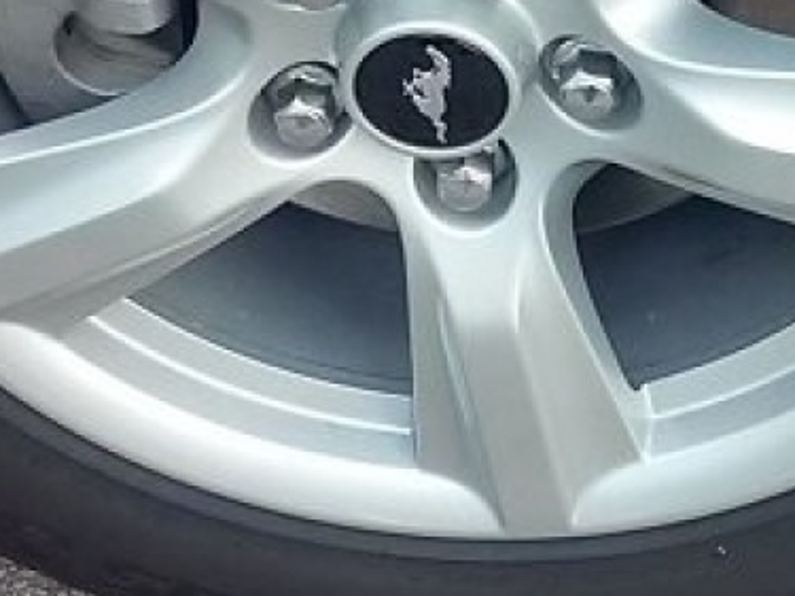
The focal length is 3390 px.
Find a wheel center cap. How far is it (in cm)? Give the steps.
Pixel: (431, 92)
Opposite edges: (352, 77), (507, 109)
Size in the image = √((507 − 352)² + (109 − 77)²) = 158 px
True size ≈ 5.5 cm
Depth = focal length × true size ÷ size in the image = 3390 × 5.5 ÷ 158 = 118.0 cm
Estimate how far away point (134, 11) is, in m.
1.231
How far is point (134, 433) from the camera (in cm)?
126.0
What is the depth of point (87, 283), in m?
1.228
